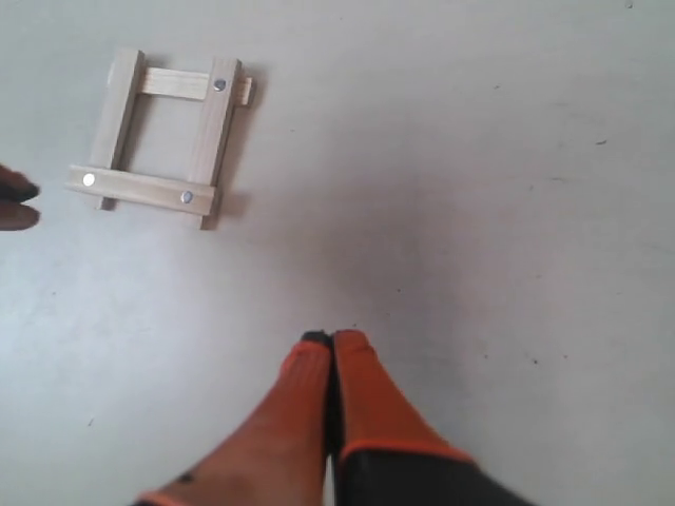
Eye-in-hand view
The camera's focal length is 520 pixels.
the surface at (34,423) observed depth ... 33.1 centimetres
depth of the surface at (261,393) ... 29.3 centimetres
Euclidean distance the surface at (63,64) to the surface at (261,393) ... 27.9 centimetres
the surface at (500,358) depth value ... 26.1 centimetres
the surface at (630,423) or the surface at (63,64) farther away ... the surface at (63,64)
